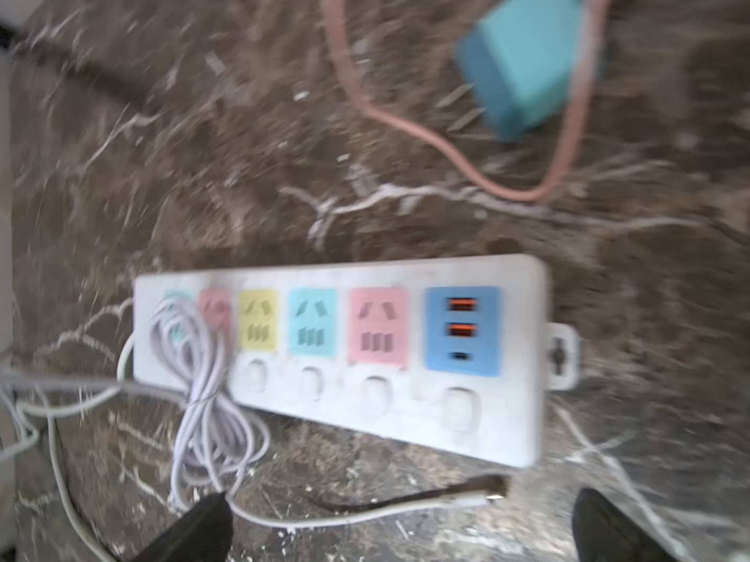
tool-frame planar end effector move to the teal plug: right 4.7 centimeters / up 10.6 centimeters
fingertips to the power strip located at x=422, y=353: 7.1 centimeters
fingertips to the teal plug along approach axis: 10.4 centimeters
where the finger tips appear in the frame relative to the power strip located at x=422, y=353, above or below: below
